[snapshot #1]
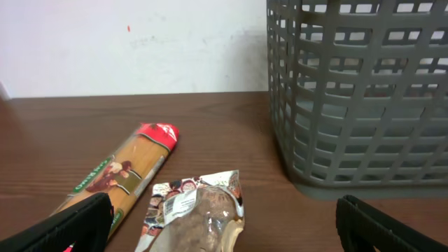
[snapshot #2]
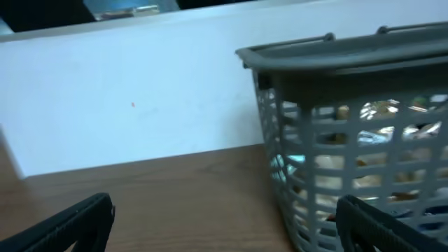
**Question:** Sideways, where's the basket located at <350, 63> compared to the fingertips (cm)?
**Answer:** right by 8.2 centimeters

